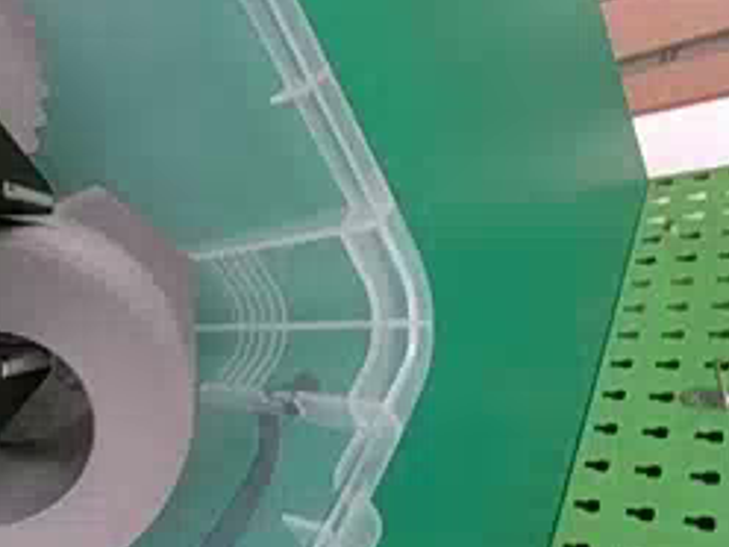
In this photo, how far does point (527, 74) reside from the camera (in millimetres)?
693

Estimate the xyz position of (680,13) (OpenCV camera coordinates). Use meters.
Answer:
(0.854, -0.708, 1.801)

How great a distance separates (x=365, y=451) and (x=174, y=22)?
14.0 centimetres

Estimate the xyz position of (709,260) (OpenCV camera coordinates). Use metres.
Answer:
(0.450, -0.017, 0.869)

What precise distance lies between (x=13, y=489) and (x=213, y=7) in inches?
5.94

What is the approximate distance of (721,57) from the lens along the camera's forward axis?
1.50m

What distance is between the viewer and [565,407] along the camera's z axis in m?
0.71

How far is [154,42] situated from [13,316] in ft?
0.33

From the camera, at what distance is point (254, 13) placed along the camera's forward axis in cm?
17.3

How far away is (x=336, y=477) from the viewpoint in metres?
0.18

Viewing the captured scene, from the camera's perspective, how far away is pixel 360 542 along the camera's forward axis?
0.620ft

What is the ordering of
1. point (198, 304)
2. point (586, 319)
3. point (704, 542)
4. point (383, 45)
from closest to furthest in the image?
point (198, 304) → point (383, 45) → point (704, 542) → point (586, 319)

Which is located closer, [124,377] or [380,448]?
[124,377]

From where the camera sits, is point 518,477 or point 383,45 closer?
point 383,45

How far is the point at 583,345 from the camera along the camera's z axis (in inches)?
30.21

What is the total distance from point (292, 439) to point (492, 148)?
460 millimetres

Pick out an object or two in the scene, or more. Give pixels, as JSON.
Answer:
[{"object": "clear bin", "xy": [404, 319]}]

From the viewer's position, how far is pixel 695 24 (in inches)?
67.98
